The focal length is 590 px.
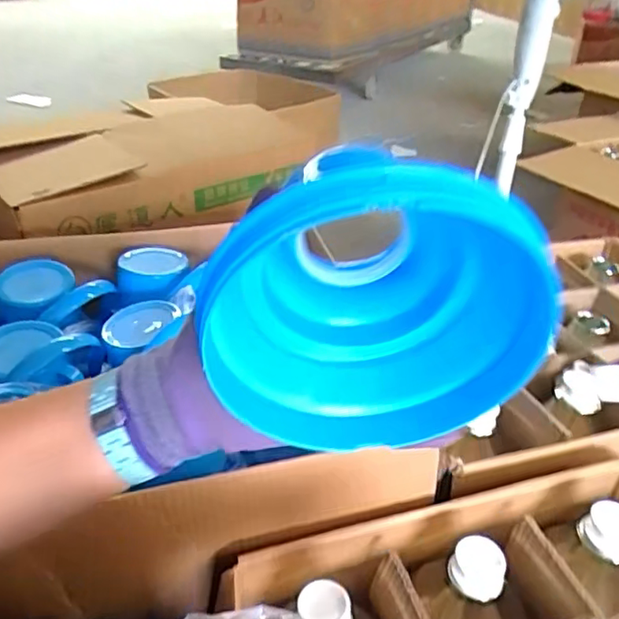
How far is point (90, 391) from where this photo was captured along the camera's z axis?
319 mm

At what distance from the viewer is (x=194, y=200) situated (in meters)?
1.25

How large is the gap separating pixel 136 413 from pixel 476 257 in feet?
0.62

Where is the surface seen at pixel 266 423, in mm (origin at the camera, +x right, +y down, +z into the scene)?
(-21, 55, 287)

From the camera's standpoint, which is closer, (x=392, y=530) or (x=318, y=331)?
(x=318, y=331)

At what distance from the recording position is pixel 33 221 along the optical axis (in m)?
1.14

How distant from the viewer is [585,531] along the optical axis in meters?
0.58

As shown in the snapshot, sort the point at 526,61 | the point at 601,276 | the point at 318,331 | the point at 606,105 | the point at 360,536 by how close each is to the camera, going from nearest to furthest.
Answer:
the point at 318,331
the point at 360,536
the point at 601,276
the point at 526,61
the point at 606,105

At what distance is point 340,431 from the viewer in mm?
307

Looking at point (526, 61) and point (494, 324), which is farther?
point (526, 61)

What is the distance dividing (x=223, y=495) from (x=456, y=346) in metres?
0.31

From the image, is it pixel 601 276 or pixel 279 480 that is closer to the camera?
pixel 279 480

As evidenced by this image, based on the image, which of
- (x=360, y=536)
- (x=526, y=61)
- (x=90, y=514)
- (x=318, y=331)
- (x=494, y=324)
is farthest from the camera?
(x=526, y=61)

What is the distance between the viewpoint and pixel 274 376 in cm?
29.8

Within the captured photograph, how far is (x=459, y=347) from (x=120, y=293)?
663 millimetres

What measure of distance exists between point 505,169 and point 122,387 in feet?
4.30

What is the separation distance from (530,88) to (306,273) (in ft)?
3.83

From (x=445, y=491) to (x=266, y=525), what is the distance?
8.17 inches

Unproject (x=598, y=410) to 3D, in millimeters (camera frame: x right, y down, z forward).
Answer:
(364, 127, 741)

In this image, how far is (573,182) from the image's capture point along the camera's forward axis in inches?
58.89

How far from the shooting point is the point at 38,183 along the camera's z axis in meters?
1.29

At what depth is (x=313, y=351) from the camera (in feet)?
1.03

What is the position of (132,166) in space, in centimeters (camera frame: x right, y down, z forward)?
(-35.2, -28.4, 117.3)
